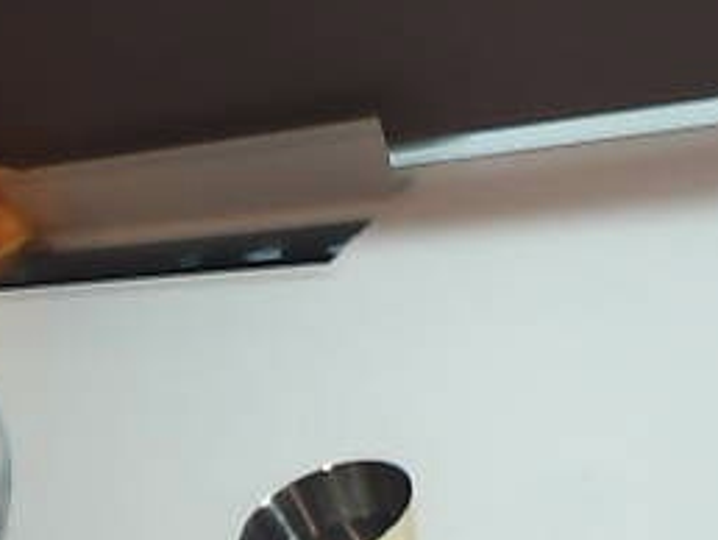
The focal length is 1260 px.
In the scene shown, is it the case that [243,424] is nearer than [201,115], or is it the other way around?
[243,424]

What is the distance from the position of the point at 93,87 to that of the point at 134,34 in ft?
0.218

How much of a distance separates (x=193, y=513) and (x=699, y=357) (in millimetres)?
236

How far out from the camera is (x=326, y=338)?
2.257 feet

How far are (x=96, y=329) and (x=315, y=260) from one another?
0.150m

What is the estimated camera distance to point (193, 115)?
36.62 inches

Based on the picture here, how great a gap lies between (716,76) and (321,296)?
26.1cm

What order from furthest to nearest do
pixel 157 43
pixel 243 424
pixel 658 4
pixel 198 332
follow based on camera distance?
pixel 157 43 > pixel 198 332 > pixel 658 4 > pixel 243 424

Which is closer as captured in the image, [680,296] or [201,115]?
[680,296]

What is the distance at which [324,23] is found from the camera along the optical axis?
834 mm

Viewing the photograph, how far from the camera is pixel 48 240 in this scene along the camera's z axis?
1.032 m

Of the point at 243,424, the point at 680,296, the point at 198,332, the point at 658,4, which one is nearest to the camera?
the point at 680,296

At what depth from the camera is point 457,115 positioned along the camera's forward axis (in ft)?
2.695

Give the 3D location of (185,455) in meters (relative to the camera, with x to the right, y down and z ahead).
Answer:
(-0.085, 0.091, 0.629)

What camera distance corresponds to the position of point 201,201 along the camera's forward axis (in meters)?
0.934

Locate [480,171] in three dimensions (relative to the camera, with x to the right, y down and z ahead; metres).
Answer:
(0.079, -0.065, 0.831)

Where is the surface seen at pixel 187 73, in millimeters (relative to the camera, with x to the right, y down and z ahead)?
(-117, -135, 912)

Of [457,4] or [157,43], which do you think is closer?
[457,4]

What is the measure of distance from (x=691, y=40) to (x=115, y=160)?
0.443m

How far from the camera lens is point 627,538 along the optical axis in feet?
1.452

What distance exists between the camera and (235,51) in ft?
2.892

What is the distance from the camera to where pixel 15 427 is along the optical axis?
2.413 ft

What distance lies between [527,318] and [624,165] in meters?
0.174
